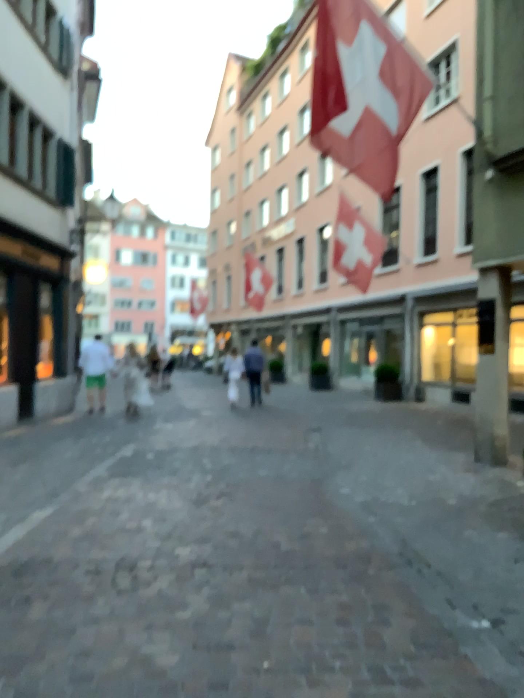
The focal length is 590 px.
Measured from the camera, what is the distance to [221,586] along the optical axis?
3.28 m

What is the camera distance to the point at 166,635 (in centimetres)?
271

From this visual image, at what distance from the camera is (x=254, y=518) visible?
4613 millimetres

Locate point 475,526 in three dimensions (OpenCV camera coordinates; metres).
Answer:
(1.66, 1.43, 4.58)

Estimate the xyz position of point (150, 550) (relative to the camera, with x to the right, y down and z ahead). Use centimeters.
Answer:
(-72, 135, 382)

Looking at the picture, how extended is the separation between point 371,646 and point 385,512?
226 centimetres

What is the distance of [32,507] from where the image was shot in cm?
473

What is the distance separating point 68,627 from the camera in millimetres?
2789

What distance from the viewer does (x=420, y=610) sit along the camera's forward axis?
310 cm

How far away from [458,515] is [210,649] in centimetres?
291

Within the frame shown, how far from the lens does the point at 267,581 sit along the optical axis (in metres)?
3.38

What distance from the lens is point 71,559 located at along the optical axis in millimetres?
3684

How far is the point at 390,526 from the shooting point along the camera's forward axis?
4.55 m

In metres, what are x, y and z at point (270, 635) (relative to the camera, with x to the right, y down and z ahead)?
(0.04, 1.36, 2.73)
